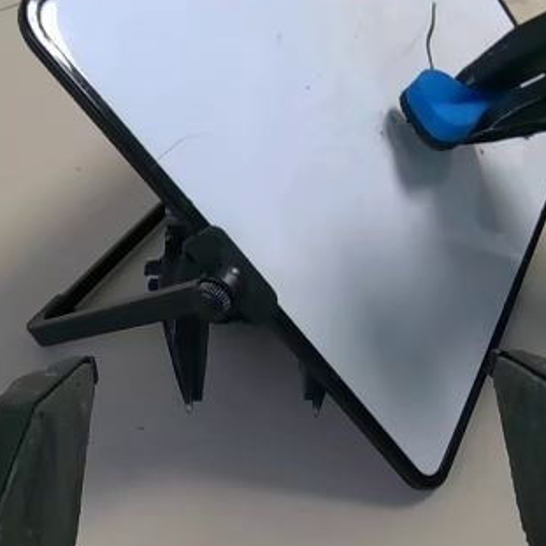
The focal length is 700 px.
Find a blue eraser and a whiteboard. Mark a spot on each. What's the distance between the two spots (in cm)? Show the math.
Blue eraser: pixel (443, 109), depth ≈ 28.0 cm
Whiteboard: pixel (251, 53), depth ≈ 24.0 cm
Gap in the image plane ≈ 7.8 cm
Depth gap = 28.0 - 24.0 = 4.0 cm
Total distance = sqrt(gap in the image plane^2 + depth gap^2) = sqrt(7.8^2 + 4.0^2) = 8.8 cm
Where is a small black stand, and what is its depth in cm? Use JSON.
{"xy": [204, 285], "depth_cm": 20.3}
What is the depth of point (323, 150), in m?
0.25
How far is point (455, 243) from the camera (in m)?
0.29
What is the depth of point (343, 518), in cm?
23.0
